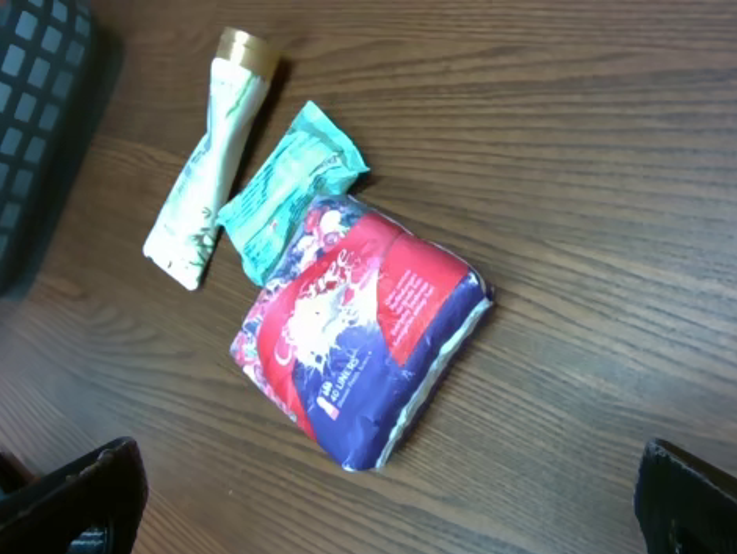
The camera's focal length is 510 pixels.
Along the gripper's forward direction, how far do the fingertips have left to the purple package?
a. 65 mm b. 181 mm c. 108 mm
b
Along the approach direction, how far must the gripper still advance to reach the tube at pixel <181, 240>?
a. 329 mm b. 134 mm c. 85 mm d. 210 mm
a
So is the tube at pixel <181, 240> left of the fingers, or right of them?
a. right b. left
b
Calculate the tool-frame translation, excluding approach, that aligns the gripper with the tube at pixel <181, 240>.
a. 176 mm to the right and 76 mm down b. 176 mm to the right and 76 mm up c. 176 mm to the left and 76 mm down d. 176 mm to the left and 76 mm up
c
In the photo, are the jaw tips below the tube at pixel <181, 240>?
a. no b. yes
b
